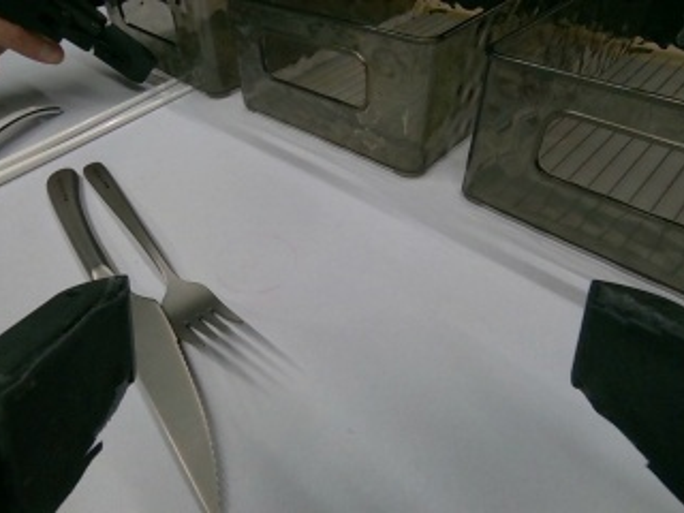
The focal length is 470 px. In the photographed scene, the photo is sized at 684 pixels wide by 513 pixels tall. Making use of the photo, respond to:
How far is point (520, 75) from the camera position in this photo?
0.20 metres

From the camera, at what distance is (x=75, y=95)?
35.5cm

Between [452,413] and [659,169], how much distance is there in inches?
7.71

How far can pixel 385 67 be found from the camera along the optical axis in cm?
23.3

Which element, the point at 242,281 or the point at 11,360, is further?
the point at 242,281

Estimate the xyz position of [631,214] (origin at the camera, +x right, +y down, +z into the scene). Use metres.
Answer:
(0.120, -0.017, 0.202)

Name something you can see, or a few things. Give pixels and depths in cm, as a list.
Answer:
- steel knife (174, 394): 17.0 cm

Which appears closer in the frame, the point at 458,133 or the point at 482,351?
the point at 482,351

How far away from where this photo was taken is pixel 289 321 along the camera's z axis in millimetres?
196

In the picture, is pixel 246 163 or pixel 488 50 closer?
pixel 488 50

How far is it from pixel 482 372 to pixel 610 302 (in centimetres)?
10.5

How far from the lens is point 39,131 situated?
12.55 inches

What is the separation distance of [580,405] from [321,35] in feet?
0.68

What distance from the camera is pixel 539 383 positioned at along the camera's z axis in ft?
0.57

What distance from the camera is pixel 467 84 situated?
0.26 m

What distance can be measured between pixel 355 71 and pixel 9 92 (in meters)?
0.29

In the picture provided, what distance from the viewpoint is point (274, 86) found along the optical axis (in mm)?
295

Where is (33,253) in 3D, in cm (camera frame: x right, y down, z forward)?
(-16.1, -0.2, 22.9)
